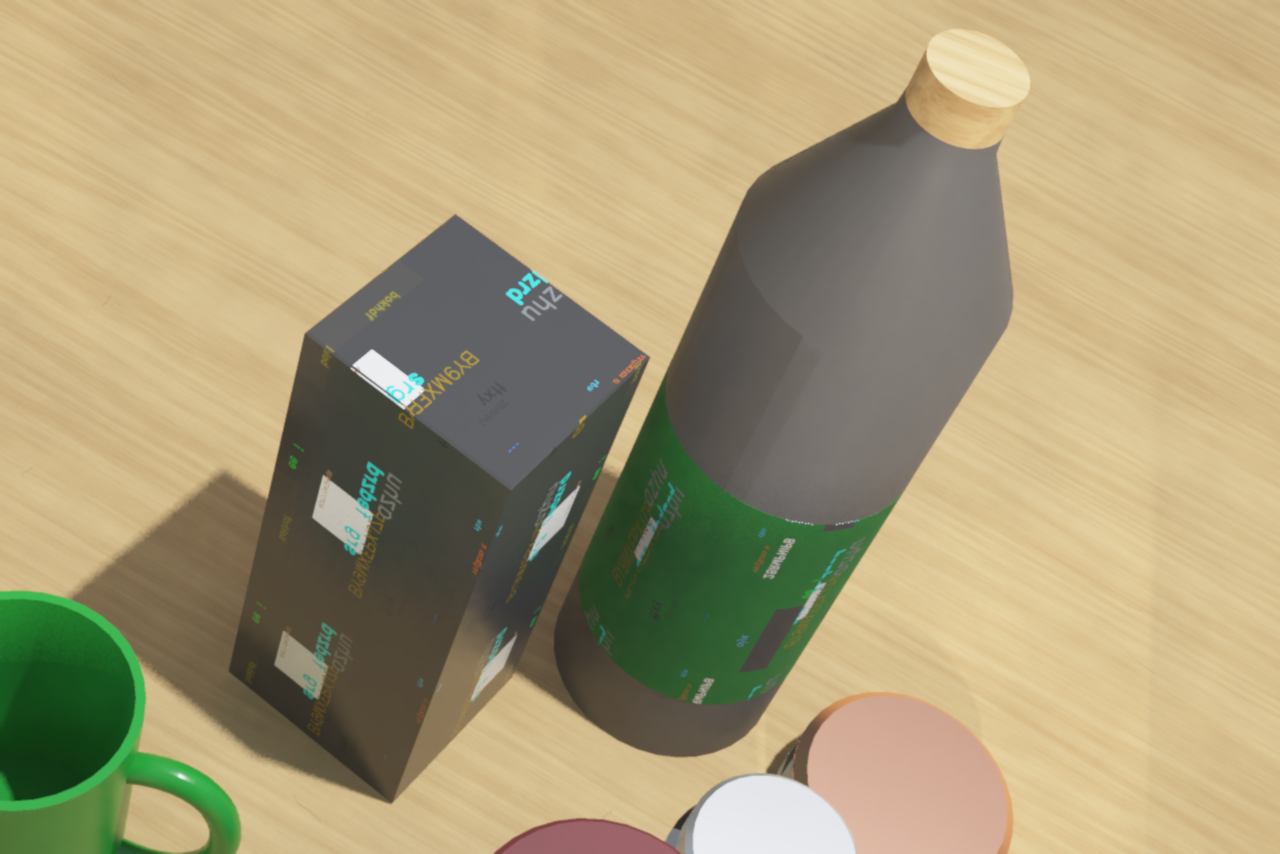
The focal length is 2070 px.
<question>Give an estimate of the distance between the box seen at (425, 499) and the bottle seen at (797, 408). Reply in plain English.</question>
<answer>Around 113 mm.</answer>
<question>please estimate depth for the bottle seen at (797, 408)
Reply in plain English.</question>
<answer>About 613 mm from the camera.</answer>
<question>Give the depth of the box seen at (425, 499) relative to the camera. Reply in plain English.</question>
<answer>About 608 mm from the camera.</answer>
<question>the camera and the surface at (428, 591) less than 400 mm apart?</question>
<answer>no</answer>
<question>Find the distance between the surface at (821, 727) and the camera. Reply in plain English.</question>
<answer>754 mm, roughly.</answer>
